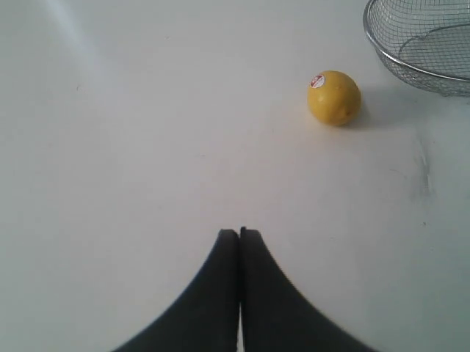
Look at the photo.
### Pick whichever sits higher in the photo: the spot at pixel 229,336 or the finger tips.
the finger tips

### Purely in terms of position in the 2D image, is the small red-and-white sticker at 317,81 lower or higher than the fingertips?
higher

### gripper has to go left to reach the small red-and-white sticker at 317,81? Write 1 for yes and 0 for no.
0

